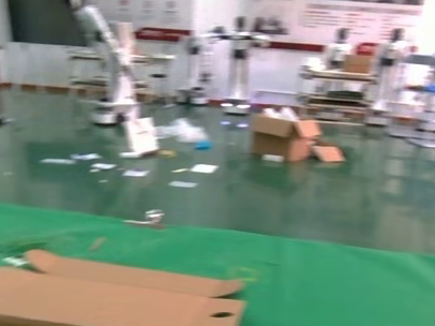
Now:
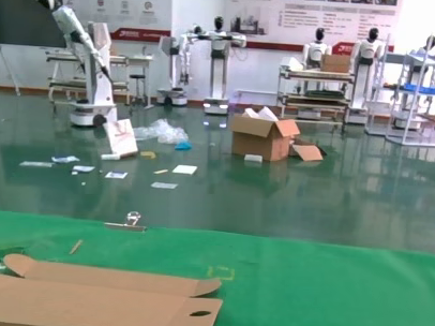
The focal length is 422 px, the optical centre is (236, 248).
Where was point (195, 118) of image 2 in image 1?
[215, 117]
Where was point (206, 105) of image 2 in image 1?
[225, 105]
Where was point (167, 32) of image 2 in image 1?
[189, 32]
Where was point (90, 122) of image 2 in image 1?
[111, 120]
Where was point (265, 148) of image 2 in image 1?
[283, 148]
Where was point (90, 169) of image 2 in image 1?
[110, 167]
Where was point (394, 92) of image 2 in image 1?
[417, 93]
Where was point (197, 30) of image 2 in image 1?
[219, 30]
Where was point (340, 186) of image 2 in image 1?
[359, 187]
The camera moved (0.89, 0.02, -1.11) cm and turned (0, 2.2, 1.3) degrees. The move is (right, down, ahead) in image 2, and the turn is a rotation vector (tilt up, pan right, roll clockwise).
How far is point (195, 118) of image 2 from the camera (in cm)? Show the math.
Same point in image 1: (215, 117)
Lens distortion: small
Without the rotation = (215, 117) rotated by (0, -2.2, -1.3) degrees = (196, 117)
Shift in x = 196 − 195 = 1 px, too small to triangulate
Depth by eye ≈ 533.9 cm
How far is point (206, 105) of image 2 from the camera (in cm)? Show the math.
Same point in image 1: (225, 105)
Lens distortion: small
Without the rotation = (225, 105) rotated by (0, -2.2, -1.3) degrees = (206, 105)
Shift in x = 206 − 206 = 0 px, too small to triangulate
Depth by eye ≈ 563.1 cm
